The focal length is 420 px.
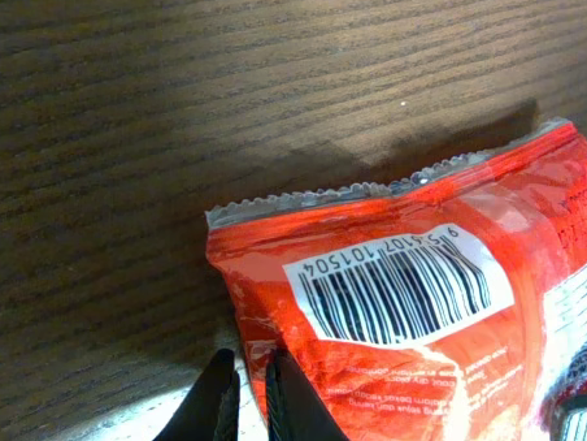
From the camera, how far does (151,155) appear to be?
80mm

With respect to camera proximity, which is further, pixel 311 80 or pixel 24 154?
pixel 311 80

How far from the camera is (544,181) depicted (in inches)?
4.45

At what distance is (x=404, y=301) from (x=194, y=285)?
0.04 metres

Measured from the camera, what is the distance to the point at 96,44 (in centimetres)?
7.1

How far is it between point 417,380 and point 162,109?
7.6 cm

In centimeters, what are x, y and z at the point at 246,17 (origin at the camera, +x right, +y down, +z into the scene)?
(-1.0, -4.1, 8.4)

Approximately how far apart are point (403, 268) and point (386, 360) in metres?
0.02

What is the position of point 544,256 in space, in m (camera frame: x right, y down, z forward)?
(0.058, 0.008, 0.104)

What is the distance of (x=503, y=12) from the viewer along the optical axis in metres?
0.12

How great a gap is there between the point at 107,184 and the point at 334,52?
58 mm

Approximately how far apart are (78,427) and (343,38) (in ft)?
0.34

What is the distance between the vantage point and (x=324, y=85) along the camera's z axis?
9.7 cm

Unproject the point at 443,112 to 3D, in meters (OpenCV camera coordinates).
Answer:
(0.040, -0.029, 0.118)

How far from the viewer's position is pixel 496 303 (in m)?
0.10

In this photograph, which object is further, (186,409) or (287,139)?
(287,139)

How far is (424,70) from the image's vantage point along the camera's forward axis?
112 mm

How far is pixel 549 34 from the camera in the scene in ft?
0.44

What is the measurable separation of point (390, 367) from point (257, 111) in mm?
60

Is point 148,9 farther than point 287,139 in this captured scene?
No

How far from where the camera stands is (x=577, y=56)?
14.3cm
